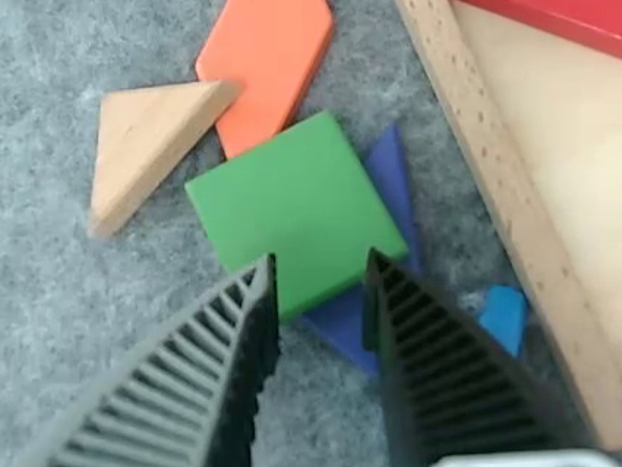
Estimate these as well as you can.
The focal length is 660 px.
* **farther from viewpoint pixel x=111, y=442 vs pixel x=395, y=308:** Pixel x=395, y=308.
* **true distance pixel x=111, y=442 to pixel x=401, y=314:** 5.1 centimetres.
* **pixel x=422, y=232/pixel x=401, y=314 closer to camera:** Pixel x=401, y=314.
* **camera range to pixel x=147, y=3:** 16.8 centimetres.
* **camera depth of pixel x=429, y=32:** 15.0 centimetres.
